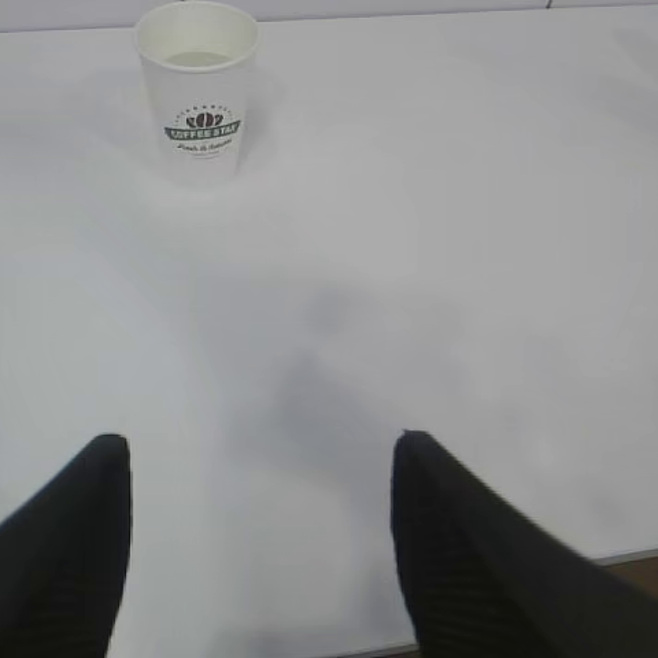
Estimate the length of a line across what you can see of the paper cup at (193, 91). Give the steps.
True span ≈ 5.7 cm
Edges: (147, 85), (245, 99)
Span in pixels = √((245 − 147)² + (99 − 85)²) = 99 px
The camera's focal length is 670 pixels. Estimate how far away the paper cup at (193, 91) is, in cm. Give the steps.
Depth = focal length × true span / span in pixels = 670 × 5.7 / 99 = 38.6 cm
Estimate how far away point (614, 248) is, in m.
0.429
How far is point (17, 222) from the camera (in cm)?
40.9
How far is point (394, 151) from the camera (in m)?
0.480
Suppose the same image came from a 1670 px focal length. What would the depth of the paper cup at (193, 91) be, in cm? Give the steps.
Depth = focal length × true span / span in pixels = 1670 × 5.7 / 99 = 96.2 cm
